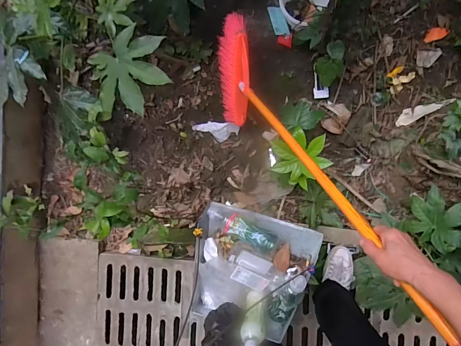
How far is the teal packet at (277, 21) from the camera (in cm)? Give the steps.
Edges: (274, 6), (283, 35)
Real size: about 10.2 cm
Size in the image = sqrt((283 - 274)^2 + (35 - 6)^2) = 30 px
Focal length: about 330 px
Distance = focal length * real size / size in the image = 330 * 10.2 / 30 = 112.2 cm
